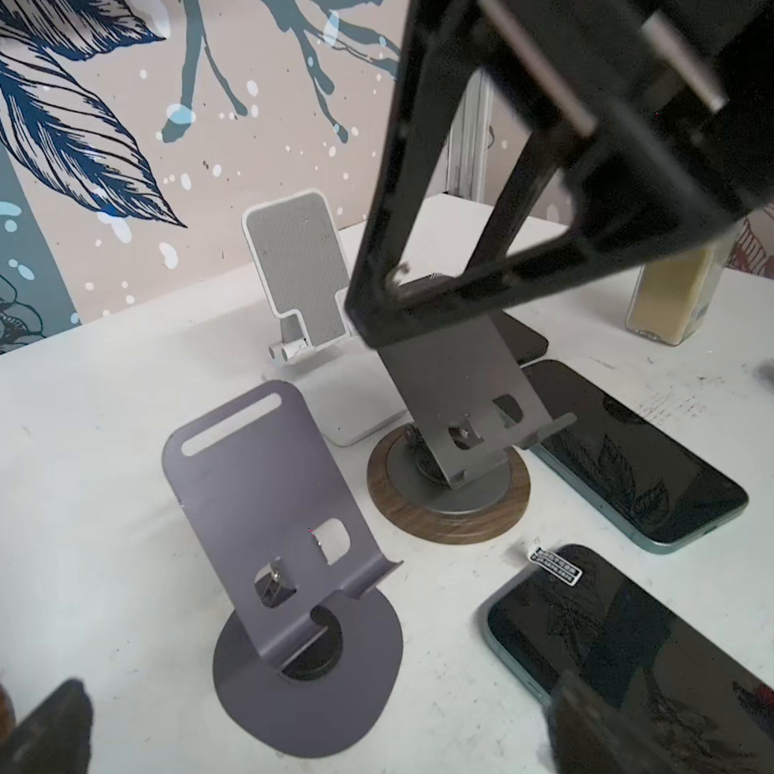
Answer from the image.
Tool tip moves 5.6 inches along its heading. Still short of the phone stand at (315, 334) afterwards?
yes

